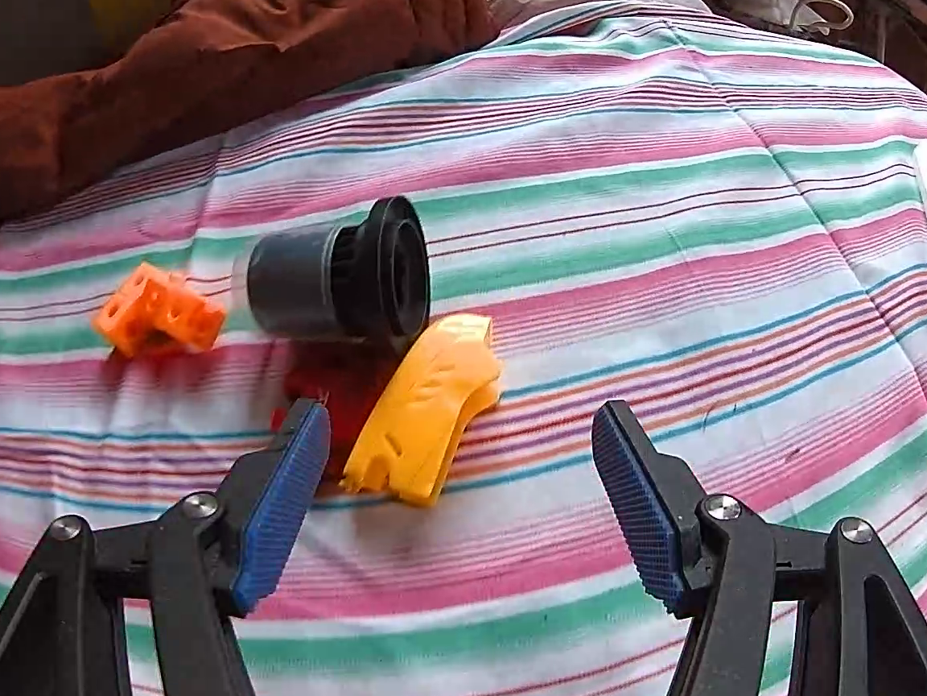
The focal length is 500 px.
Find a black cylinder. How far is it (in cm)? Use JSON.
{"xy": [343, 272], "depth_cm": 15.6}
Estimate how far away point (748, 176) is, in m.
0.23
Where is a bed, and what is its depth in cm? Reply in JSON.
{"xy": [624, 196], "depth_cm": 23.1}
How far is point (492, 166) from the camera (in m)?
0.24
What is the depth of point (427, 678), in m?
0.11
